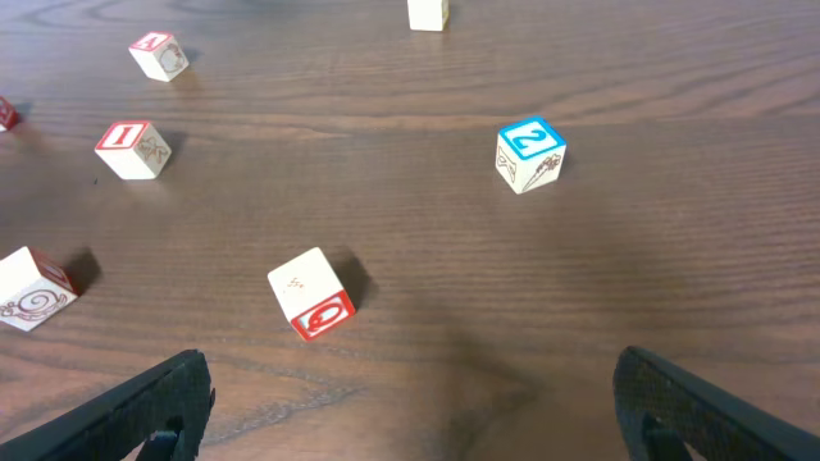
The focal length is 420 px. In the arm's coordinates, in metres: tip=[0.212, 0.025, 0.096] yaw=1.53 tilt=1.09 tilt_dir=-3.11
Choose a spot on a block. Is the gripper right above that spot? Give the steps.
Block: at (309, 290)
Spot straight below the gripper: (438, 459)
Offset right in the picture ≈ -0.060 m
Offset up in the picture ≈ 0.071 m
Picture right, in the arm's axes = (cos(yaw), sin(yaw)) = (cos(1.53), sin(1.53)) = (0.041, 0.999)
Picture up, in the arm's axes = (-sin(yaw), cos(yaw)) = (-0.999, 0.041)
Move = offset right × picture right + offset up × picture up = -0.060 × (0.041, 0.999) + 0.071 × (-0.999, 0.041) = (-0.073, -0.057) m
New position = tip + move = (0.212, 0.025) + (-0.073, -0.057) = (0.139, -0.032) m
Length of the move = √((-0.073)² + (-0.057)²) = 0.093 m
Lined up (within 0.02 m)? 0.093 ≥ 0.02, so no
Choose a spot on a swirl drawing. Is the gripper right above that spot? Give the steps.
Swirl drawing: at (39, 305)
Spot straight below the gripper: (438, 459)
Offset right in the picture ≈ -0.222 m
Offset up in the picture ≈ 0.075 m
Picture right, in the arm's axes = (cos(yaw), sin(yaw)) = (cos(1.53), sin(1.53)) = (0.041, 0.999)
Picture up, in the arm's axes = (-sin(yaw), cos(yaw)) = (-0.999, 0.041)
Move = offset right × picture right + offset up × picture up = -0.222 × (0.041, 0.999) + 0.075 × (-0.999, 0.041) = (-0.084, -0.219) m
New position = tip + move = (0.212, 0.025) + (-0.084, -0.219) = (0.128, -0.194) m
Length of the move = √((-0.084)² + (-0.219)²) = 0.235 m
Lined up (within 0.02 m)? 0.235 ≥ 0.02, so no
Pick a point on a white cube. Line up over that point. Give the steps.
White cube: at (531, 149)
Spot straight below the gripper: (438, 459)
Offset right in the picture ≈ 0.061 m
Offset up in the picture ≈ 0.152 m
Picture right, in the arm's axes = (cos(yaw), sin(yaw)) = (cos(1.53), sin(1.53)) = (0.041, 0.999)
Picture up, in the arm's axes = (-sin(yaw), cos(yaw)) = (-0.999, 0.041)
Move = offset right × picture right + offset up × picture up = 0.061 × (0.041, 0.999) + 0.152 × (-0.999, 0.041) = (-0.149, 0.067) m
New position = tip + move = (0.212, 0.025) + (-0.149, 0.067) = (0.063, 0.092) m
Length of the move = √((-0.149)² + 0.067²) = 0.163 m
Already lined up (within 0.02 m)? 0.163 ≥ 0.02, so no
